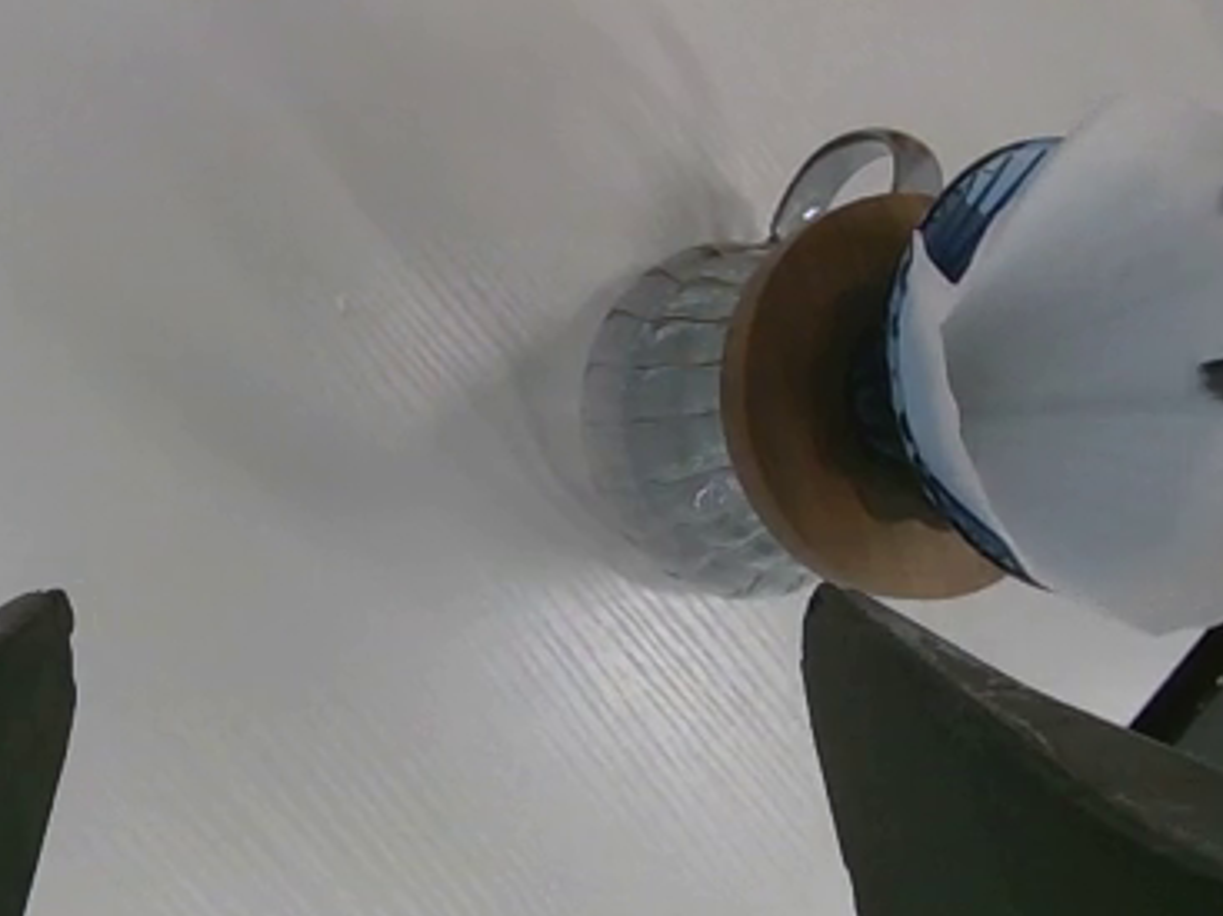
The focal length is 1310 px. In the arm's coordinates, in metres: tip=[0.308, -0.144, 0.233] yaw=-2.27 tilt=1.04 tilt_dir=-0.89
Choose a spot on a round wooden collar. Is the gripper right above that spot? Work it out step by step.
Round wooden collar: at (851, 514)
Going straight down, the gripper lands at: (205, 623)
Offset right in the image ≈ 0.137 m
Offset up in the image ≈ 0.024 m
Image right, in the arm's axes = (cos(yaw), sin(yaw)) = (cos(-2.27), sin(-2.27)) = (-0.644, -0.765)
Image up, in the arm's axes = (-sin(yaw), cos(yaw)) = (0.765, -0.644)
Move = offset right × image right + offset up × image up = 0.137 × (-0.644, -0.765) + 0.024 × (0.765, -0.644) = (-0.070, -0.120) m
Goal = tip + move = (0.308, -0.144) + (-0.070, -0.120) = (0.238, -0.264) m
Distance to move = √((-0.070)² + (-0.120)²) = 0.139 m
Lined up (within 0.02 m)? 0.139 ≥ 0.02, so no
